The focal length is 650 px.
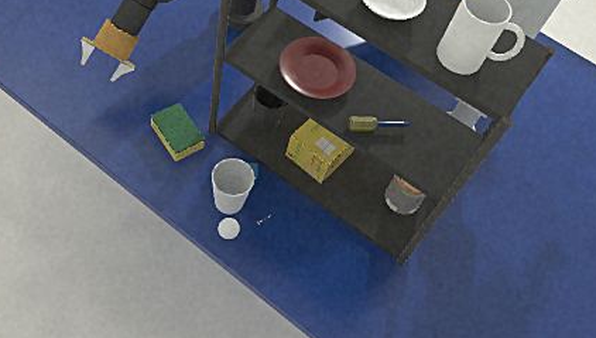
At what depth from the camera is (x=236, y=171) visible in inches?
53.38

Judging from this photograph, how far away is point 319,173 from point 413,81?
0.411 metres

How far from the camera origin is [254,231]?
4.501 ft

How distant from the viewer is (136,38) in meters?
1.353

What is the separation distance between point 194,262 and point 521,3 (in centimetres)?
132.9

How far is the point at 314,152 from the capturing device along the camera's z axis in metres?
1.376

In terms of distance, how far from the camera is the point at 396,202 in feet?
4.596

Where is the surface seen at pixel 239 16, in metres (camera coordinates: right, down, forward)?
(-0.148, -0.383, 1.614)

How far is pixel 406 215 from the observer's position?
56.39 inches

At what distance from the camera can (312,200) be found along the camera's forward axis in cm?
142.6

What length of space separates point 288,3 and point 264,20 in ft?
1.430

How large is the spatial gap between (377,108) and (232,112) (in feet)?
1.295

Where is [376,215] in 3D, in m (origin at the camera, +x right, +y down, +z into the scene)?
(0.168, 0.099, 1.420)

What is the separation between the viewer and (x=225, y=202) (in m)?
1.323
